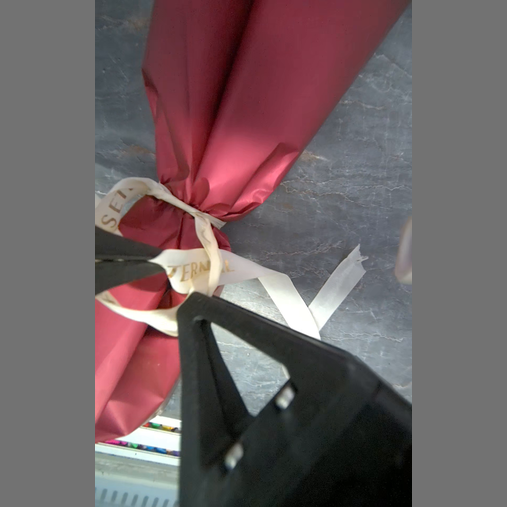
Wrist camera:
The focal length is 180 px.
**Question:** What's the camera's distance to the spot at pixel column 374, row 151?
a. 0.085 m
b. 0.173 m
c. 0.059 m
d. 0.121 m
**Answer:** b.

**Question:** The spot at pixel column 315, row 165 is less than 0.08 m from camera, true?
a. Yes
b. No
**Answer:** b.

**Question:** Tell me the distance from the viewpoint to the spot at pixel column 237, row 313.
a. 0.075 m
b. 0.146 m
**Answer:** a.

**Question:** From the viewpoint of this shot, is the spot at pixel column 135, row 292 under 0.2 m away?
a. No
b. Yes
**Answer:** b.

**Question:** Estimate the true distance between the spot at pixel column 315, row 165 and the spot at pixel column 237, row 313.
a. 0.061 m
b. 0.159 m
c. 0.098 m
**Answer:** b.

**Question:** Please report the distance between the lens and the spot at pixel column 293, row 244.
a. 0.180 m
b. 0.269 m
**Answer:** a.

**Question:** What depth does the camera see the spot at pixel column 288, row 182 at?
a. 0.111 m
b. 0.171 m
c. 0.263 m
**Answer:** b.

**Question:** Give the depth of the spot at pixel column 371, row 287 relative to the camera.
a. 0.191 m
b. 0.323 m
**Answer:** a.

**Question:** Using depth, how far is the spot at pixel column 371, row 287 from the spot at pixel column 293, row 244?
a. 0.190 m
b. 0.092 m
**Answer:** b.

